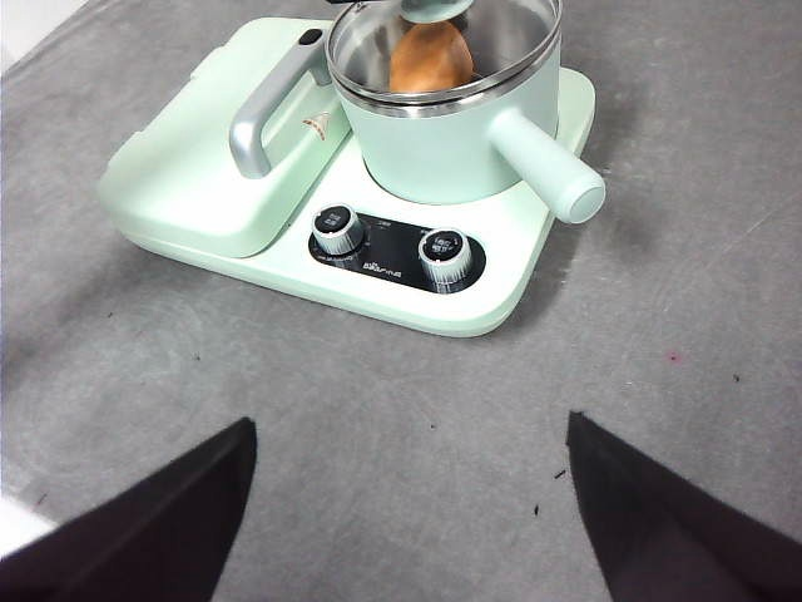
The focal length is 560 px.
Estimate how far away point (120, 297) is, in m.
0.502
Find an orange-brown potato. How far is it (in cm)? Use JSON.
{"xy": [432, 59], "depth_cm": 37.0}
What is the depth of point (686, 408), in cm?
34.7
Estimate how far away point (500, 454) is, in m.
0.354
